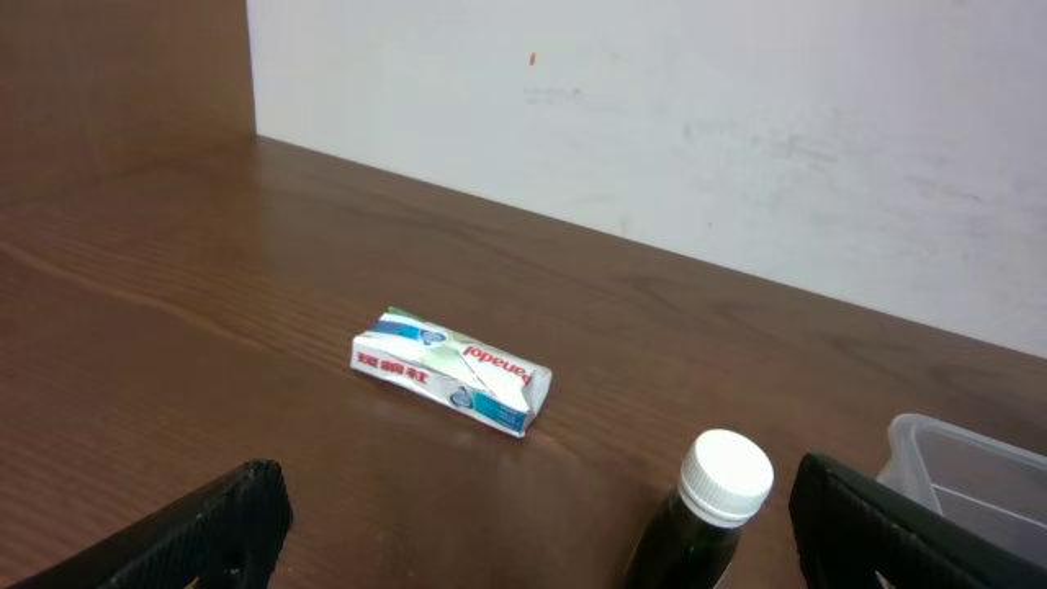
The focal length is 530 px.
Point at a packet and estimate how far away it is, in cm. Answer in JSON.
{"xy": [452, 370], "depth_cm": 32.4}
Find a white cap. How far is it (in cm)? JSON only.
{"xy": [707, 516], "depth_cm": 18.4}
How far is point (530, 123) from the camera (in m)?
0.578
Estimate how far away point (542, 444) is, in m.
0.329
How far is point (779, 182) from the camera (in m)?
0.534
